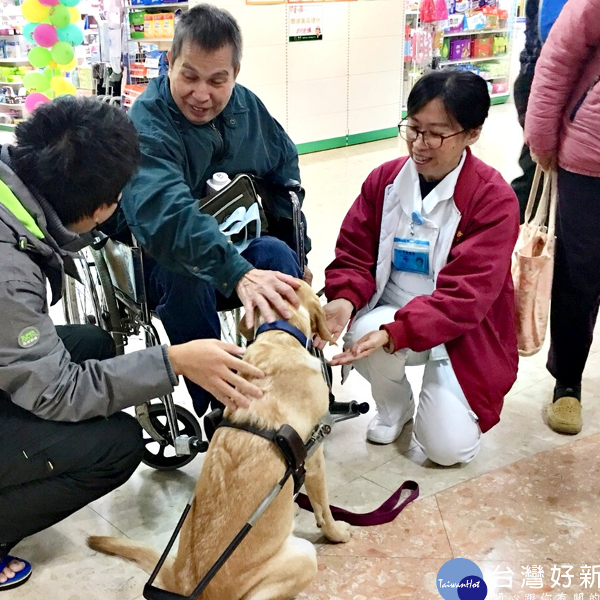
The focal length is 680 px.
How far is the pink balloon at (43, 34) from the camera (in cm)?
679.7
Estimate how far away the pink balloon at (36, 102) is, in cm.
695.3
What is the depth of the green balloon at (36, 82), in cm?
721.9
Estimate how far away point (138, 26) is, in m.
6.69
